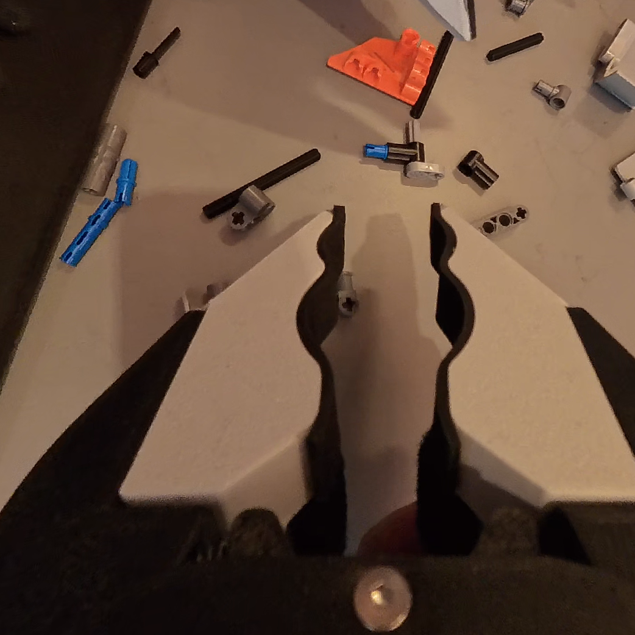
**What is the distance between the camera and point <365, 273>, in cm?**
17.9 centimeters.

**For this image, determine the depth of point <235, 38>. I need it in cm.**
18.4 centimeters.

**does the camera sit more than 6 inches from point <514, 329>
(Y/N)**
N.

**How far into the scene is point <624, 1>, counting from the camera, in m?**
0.212 meters.

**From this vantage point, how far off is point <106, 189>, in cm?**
17.1 centimeters.

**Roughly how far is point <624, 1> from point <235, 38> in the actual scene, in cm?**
19.8 centimeters.

